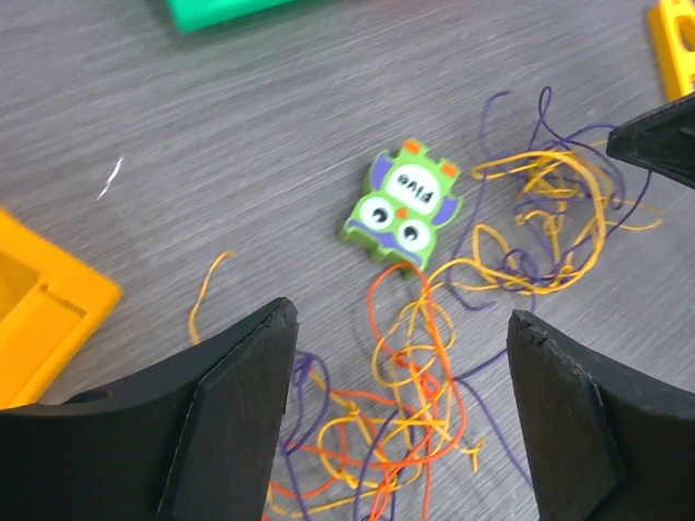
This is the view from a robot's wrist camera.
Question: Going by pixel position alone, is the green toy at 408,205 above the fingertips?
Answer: Yes.

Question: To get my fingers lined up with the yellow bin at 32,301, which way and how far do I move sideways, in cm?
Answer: The side offset from the fingertips to the yellow bin at 32,301 works out to 13.4cm to the left.

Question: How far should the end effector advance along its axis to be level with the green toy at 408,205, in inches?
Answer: Ignoring sideways offset, the green toy at 408,205 is ahead of the fingertips along the gripper's axis by 4.2in.

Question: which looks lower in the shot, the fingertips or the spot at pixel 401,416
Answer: In the shot, the spot at pixel 401,416 appears lower than the fingertips.

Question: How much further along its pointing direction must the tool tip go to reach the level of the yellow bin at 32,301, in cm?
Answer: The yellow bin at 32,301 lies ahead of the gripper tips, along the gripper axis, by 1.5cm.

